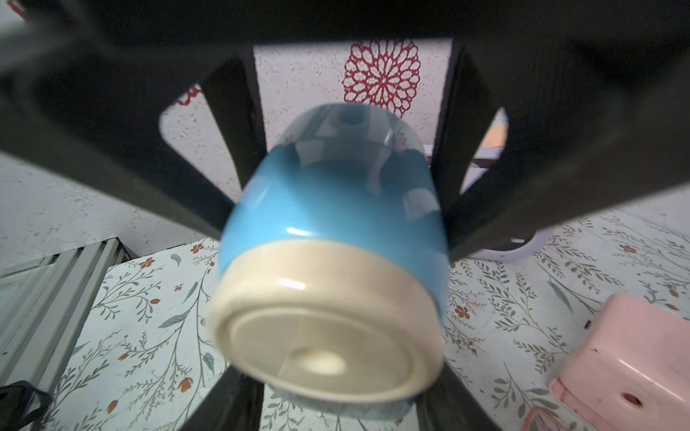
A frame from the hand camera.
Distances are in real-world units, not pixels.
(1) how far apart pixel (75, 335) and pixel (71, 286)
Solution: My estimate is 90 mm.
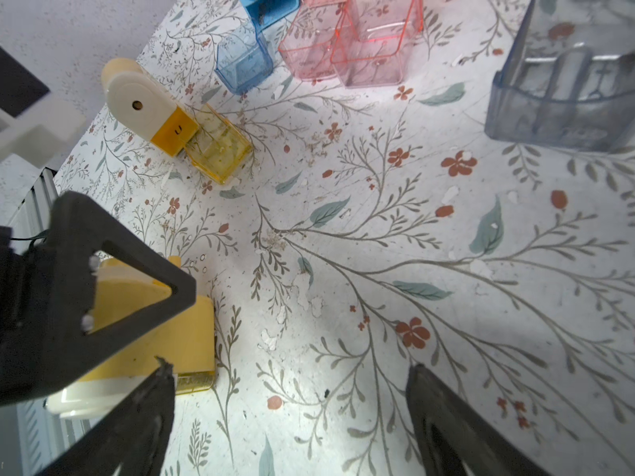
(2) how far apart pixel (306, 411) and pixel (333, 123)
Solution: My estimate is 192 mm.
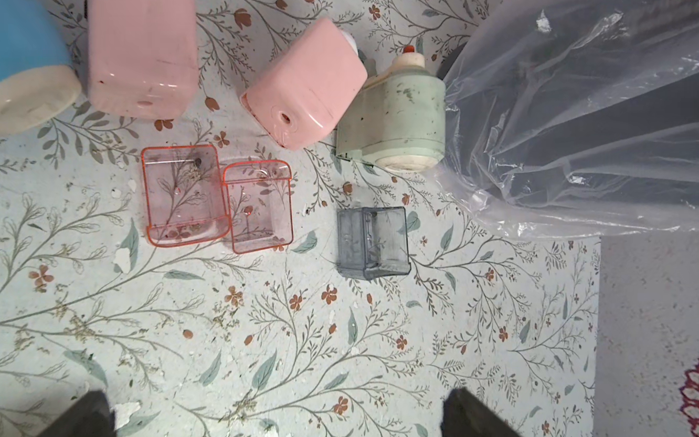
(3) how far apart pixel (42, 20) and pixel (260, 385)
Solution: My estimate is 256 mm.
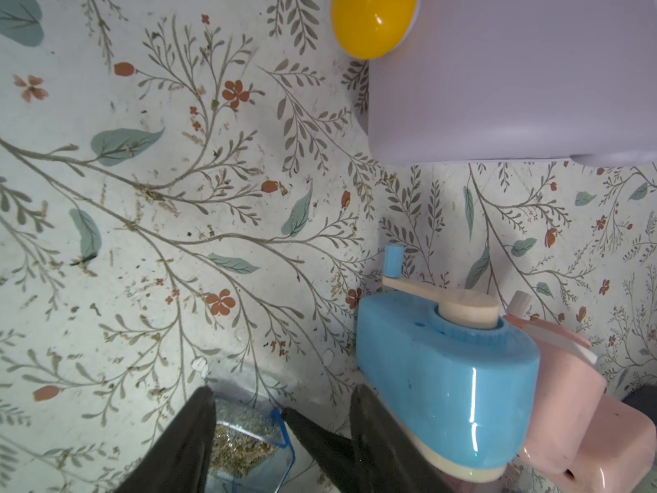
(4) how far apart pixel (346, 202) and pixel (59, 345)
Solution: My estimate is 168 mm.
